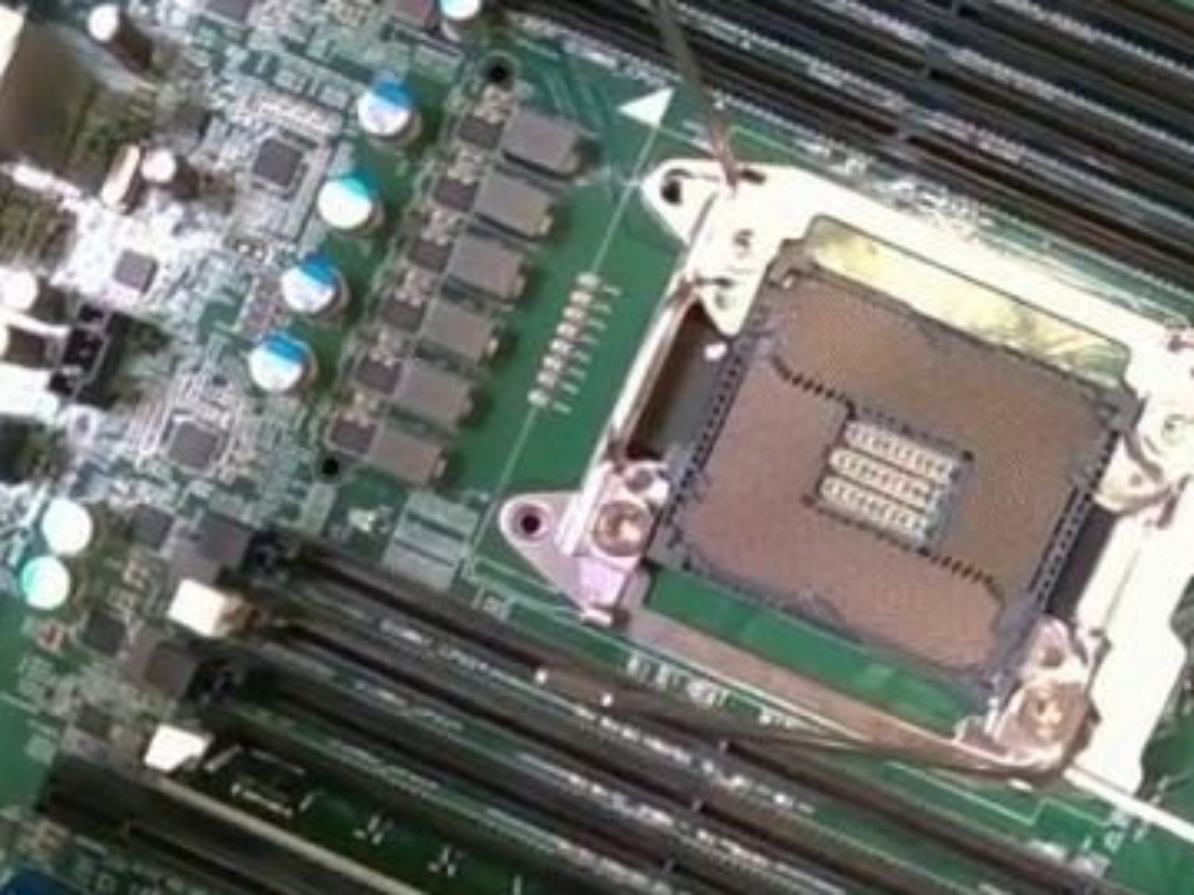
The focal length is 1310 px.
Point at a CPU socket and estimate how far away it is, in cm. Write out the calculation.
Position in the image: (893, 435)
Edge pixels: (788, 710), (998, 249)
Size in pixels = √((998 − 788)² + (710 − 249)²) = 507 px
Actual size ≈ 7.8 cm
Depth = focal length × actual size / size in pixels = 1310 × 7.8 / 507 = 20.2 cm
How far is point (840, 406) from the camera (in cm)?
20.0
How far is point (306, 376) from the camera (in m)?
0.20
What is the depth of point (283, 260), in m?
0.21
